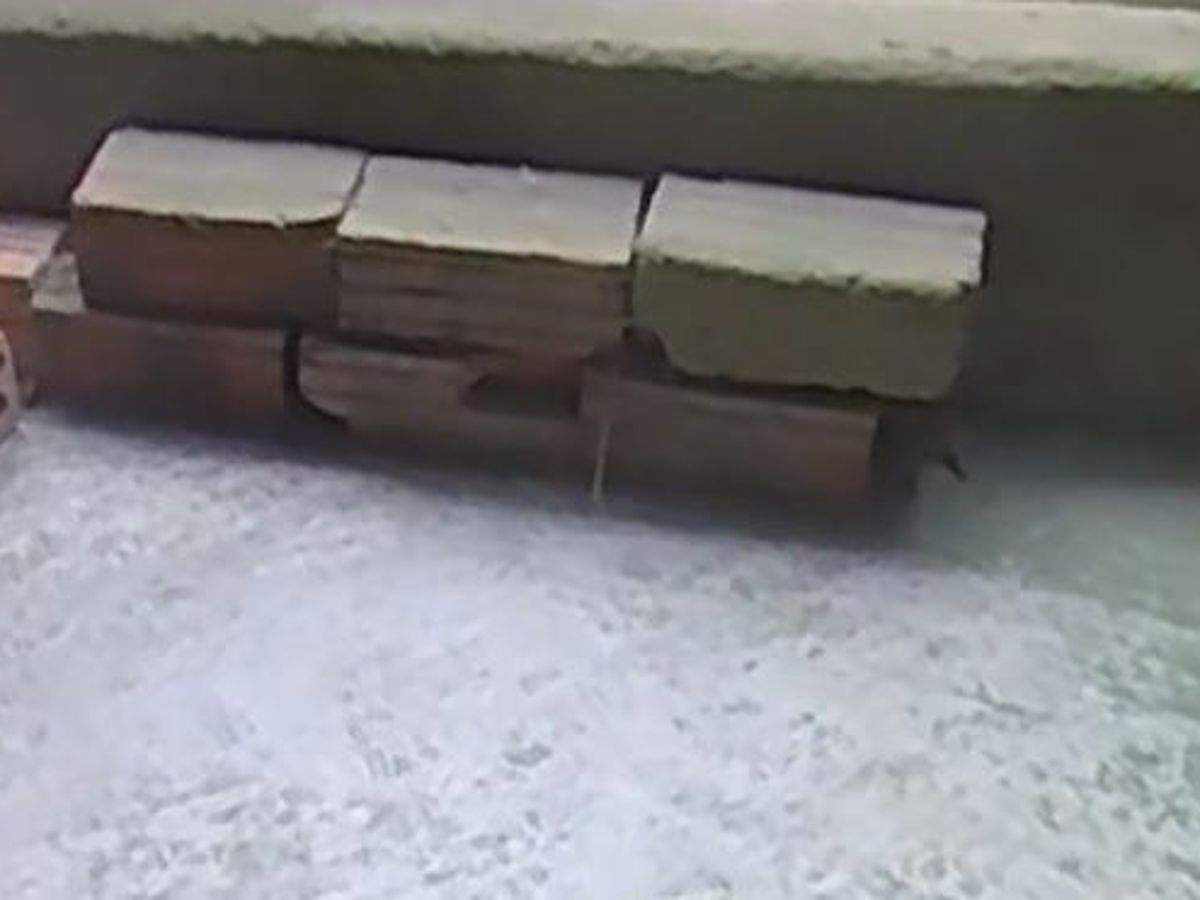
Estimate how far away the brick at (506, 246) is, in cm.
111.5
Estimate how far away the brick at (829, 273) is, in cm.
106.3
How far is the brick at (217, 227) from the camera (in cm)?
113.9
